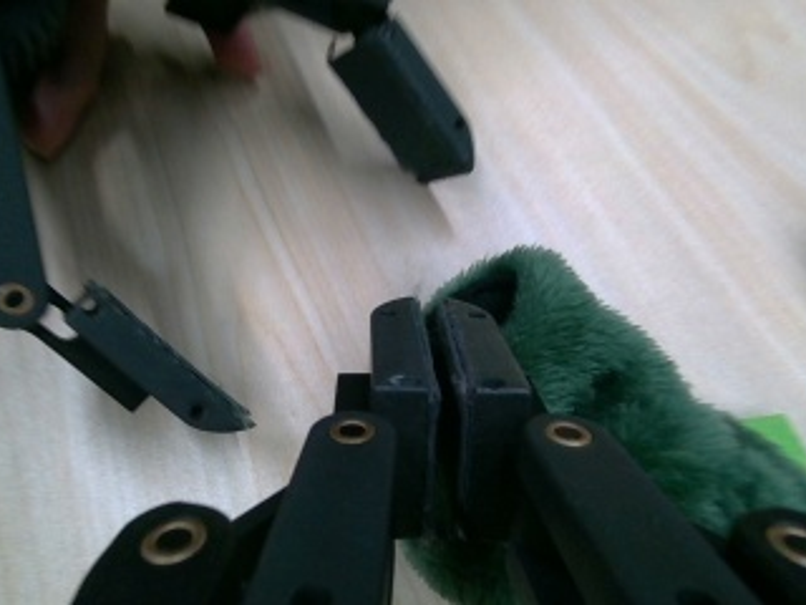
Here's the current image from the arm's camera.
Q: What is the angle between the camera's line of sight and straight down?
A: 26 degrees.
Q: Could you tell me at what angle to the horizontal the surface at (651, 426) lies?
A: 22 degrees.
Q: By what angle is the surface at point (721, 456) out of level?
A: 20 degrees.
